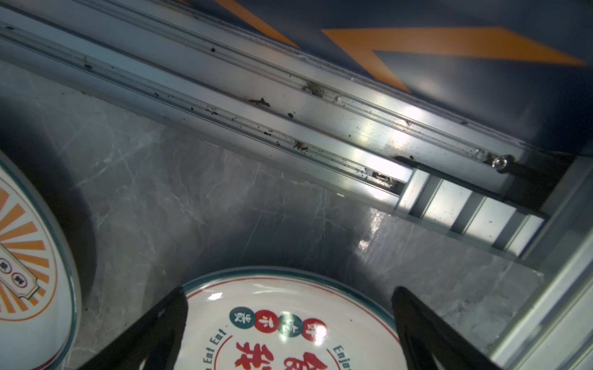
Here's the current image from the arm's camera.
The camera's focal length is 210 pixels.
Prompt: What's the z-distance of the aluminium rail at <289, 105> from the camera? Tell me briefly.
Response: Around 5 inches.

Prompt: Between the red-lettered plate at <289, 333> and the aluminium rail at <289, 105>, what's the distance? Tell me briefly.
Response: Around 6 inches.

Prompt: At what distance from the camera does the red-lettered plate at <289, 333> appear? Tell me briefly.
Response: Approximately 6 inches.

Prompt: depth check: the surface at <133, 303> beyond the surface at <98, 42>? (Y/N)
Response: Y

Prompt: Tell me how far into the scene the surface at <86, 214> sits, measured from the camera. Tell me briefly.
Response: Depth: 6 inches.

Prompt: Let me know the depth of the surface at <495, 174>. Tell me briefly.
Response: 5 inches or so.

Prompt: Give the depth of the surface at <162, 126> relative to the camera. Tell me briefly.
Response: Looks like 5 inches.

